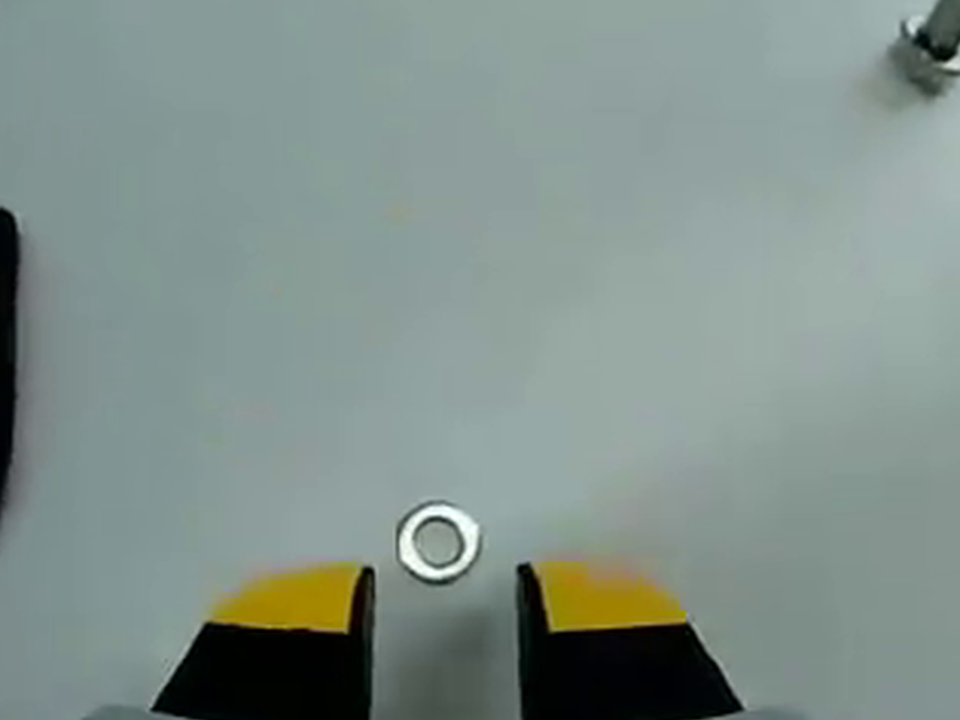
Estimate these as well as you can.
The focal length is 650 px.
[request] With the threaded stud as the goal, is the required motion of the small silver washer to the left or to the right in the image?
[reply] right
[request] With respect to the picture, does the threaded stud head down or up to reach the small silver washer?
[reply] down
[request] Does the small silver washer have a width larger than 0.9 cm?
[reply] yes
